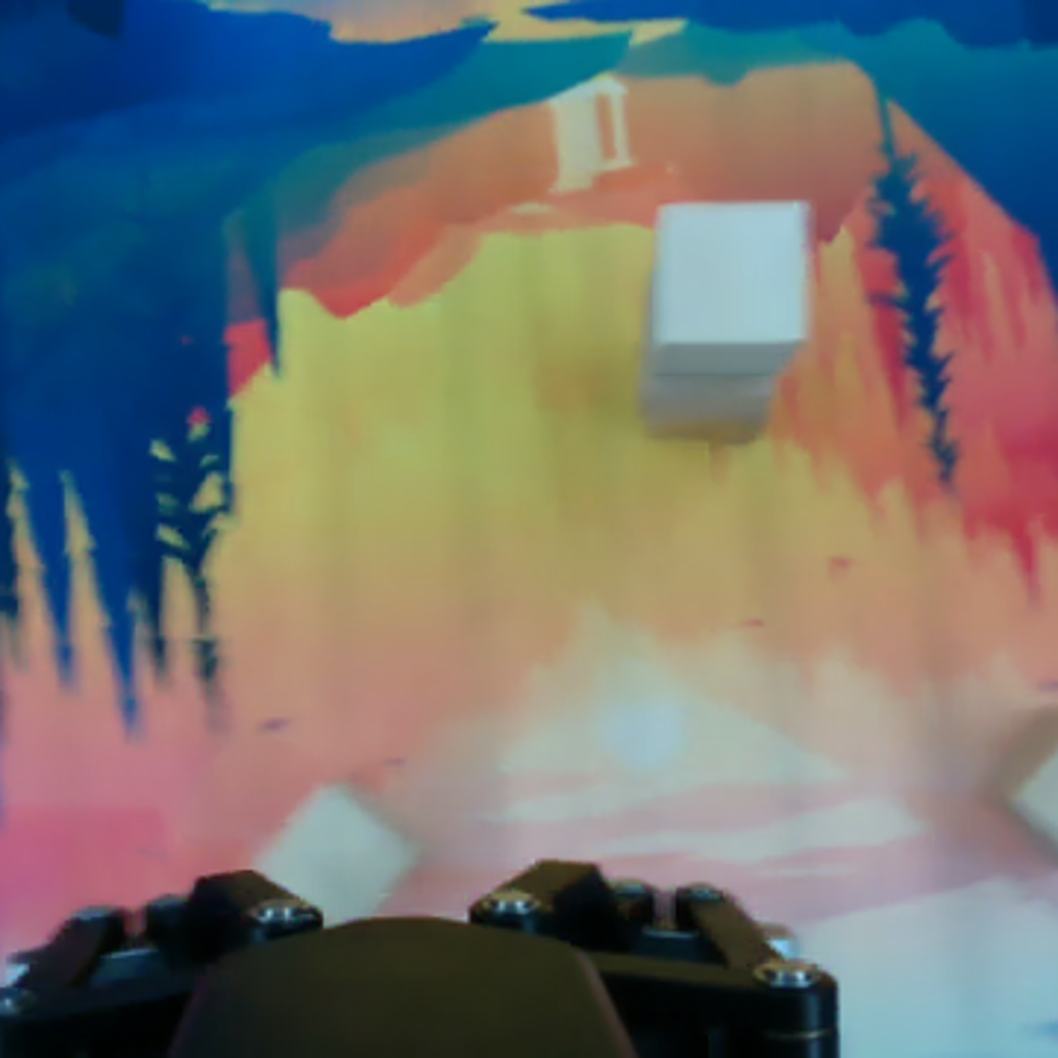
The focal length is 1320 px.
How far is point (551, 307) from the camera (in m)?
0.376
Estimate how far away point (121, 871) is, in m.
0.375
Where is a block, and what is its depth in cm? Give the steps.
Position in the image: (339, 856)
Opposite edges: (289, 817), (389, 895)
Size in pixels = √((389 - 289)² + (895 - 817)²) = 127 px
True size ≈ 3.2 cm
Depth = focal length · true size / size in pixels = 1320 · 3.2 / 127 = 33.3 cm
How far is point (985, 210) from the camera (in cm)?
36.3
